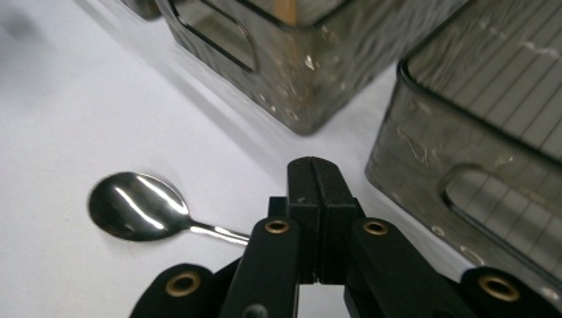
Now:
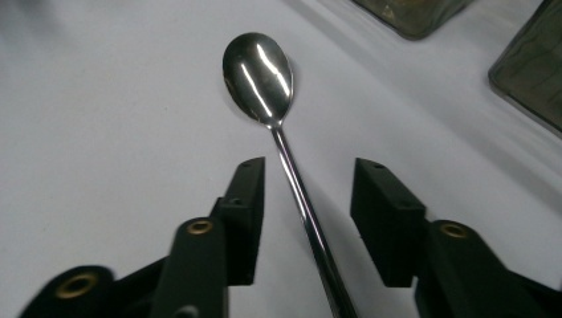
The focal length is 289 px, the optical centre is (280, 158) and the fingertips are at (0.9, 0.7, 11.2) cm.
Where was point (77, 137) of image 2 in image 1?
out of view
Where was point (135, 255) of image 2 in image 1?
out of view
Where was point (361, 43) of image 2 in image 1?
[258, 139]
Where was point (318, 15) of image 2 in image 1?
[221, 112]
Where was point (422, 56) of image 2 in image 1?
[312, 151]
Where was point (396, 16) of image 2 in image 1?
[288, 113]
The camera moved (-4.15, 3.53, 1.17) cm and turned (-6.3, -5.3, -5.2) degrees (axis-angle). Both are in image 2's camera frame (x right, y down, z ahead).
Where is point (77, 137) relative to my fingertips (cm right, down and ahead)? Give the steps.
Same point in image 1: out of view, so can't triangulate
Estimated depth: about 17.2 cm
Right of the camera = (x - centre x) * depth / focal length = (77 - 280) * 17.2 / 289 = -12.1 cm
Down from the camera = (y - centre y) * depth / focal length = (137 - 158) * 17.2 / 289 = -1.2 cm
Offset = (right, down, depth) - fingertips = (-12.1, -1.2, 17.2) - (0.9, 0.7, 11.2) = (-13.0, -1.9, 6.0) cm
Would closing now pinch that exact spot? no
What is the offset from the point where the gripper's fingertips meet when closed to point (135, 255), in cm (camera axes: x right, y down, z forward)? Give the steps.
Same point in image 1: out of view, so can't triangulate
Estimated depth: about 13.7 cm
Right of the camera = (x - centre x) * depth / focal length = (135 - 280) * 13.7 / 289 = -6.9 cm
Down from the camera = (y - centre y) * depth / focal length = (255 - 158) * 13.7 / 289 = 4.6 cm
Offset = (right, down, depth) - fingertips = (-6.9, 4.6, 13.7) - (0.9, 0.7, 11.2) = (-7.8, 3.9, 2.5) cm
Would closing now pinch that exact spot? no
